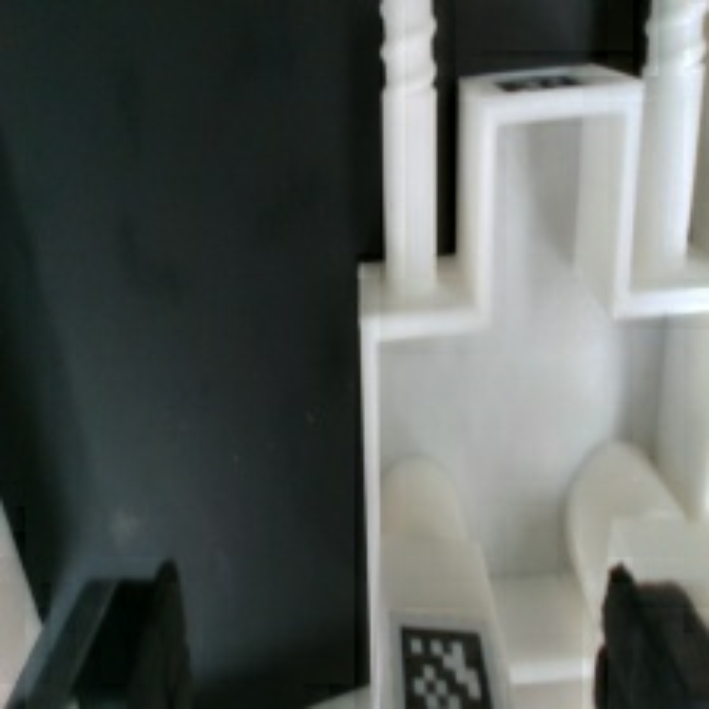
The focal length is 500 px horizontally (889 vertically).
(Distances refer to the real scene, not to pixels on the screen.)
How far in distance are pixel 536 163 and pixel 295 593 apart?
118mm

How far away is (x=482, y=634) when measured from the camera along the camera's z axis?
12.6 cm

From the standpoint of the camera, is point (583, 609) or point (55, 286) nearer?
point (55, 286)

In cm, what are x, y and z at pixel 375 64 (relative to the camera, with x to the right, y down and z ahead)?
(0.5, -4.7, 14.7)

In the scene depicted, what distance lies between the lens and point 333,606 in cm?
18.7

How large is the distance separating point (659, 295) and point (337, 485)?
0.341 feet

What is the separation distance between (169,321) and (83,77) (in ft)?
0.154

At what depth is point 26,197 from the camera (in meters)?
0.154

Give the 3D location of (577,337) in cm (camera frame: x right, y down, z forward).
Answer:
(7.1, -0.2, 16.4)

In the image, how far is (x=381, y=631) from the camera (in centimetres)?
12.6

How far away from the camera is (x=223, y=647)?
0.625ft

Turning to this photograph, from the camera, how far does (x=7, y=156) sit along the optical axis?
0.152 m

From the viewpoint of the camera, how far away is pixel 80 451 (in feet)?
0.566

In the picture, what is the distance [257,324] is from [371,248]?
4.0cm

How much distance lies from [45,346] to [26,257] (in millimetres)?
17

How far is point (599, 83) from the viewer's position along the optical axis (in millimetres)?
131

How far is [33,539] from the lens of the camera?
0.179 m

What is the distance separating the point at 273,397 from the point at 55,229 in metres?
0.073

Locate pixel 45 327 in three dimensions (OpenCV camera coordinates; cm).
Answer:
(-10.2, -0.4, 16.3)

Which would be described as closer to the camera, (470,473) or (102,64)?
(102,64)
